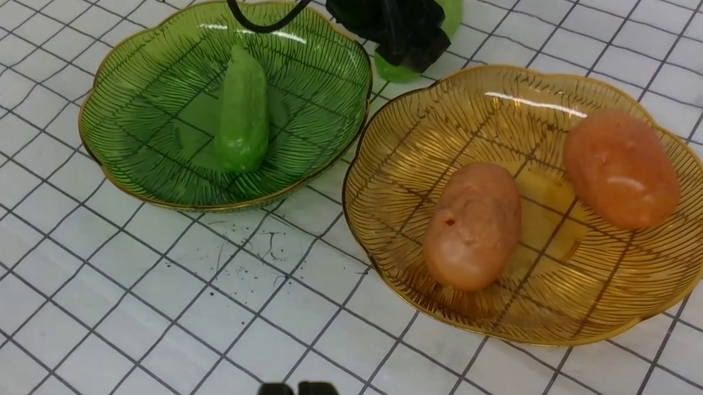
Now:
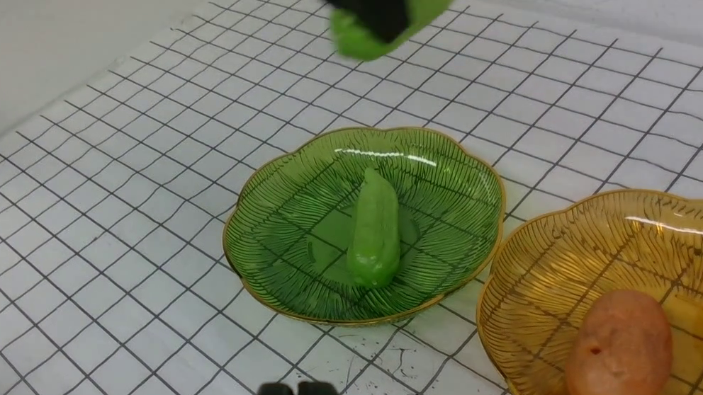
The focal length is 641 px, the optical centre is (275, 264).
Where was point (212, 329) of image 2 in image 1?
[73, 222]
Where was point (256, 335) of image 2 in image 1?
[121, 226]
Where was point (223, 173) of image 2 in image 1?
[79, 53]
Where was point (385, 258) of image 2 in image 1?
[253, 141]
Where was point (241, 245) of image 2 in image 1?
[101, 131]
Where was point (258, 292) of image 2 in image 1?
[121, 181]
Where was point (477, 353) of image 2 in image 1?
[343, 232]
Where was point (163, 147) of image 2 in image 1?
[9, 24]
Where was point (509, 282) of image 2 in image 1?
[376, 162]
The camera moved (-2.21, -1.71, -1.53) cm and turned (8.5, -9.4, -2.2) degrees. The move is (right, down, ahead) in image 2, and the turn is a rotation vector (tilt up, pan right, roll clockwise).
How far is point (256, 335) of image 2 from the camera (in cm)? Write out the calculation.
In image 1: (121, 226)
Lens distortion: small
Without the rotation = (121, 226) rotated by (-8.5, 9.4, 2.2) degrees = (229, 317)
Parallax in x = 229 - 256 = -27 px
Pixels from centre = 229 - 275 = -46 px
Depth = (focal length * move right - pixels from centre * move ahead) / parallax = (641 * (-2.21) - (-46) * (-1.53)) / (-27) = (-1416.61 - 70.38) / (-27) = -1486.99 / (-27) = 55.1 cm
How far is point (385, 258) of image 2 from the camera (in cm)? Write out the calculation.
In image 1: (253, 141)
Lens distortion: small
Without the rotation = (253, 141) rotated by (-8.5, 9.4, 2.2) degrees = (361, 238)
Parallax in x = 361 - 385 = -24 px
Pixels from centre = 361 - 275 = 86 px
Depth = (focal length * move right - pixels from centre * move ahead) / parallax = (641 * (-2.21) - 86 * (-1.53)) / (-24) = (-1416.61 - (-131.58)) / (-24) = -1285.03 / (-24) = 53.5 cm
